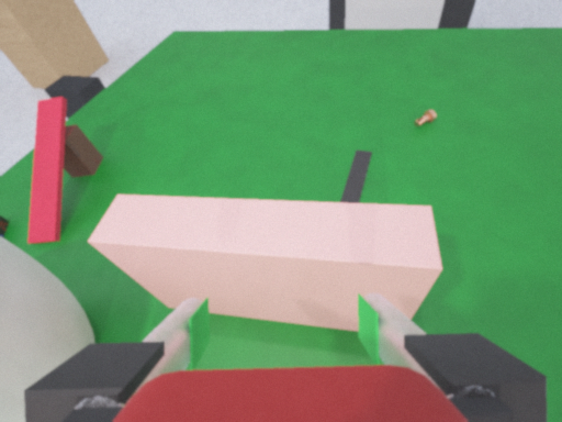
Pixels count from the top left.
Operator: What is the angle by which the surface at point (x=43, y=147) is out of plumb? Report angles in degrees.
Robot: 62°
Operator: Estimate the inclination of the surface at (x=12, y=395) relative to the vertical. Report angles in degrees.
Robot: 4°
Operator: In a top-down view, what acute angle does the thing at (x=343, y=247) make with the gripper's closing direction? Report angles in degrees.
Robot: 11°
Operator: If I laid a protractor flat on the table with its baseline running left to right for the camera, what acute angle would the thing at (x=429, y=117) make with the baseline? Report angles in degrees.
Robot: 31°
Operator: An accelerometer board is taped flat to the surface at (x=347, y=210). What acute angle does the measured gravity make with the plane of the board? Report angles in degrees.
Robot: 90°
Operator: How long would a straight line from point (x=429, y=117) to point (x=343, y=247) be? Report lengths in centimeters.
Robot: 37.0 cm
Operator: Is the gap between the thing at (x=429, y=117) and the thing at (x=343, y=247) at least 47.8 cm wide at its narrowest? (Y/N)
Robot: N
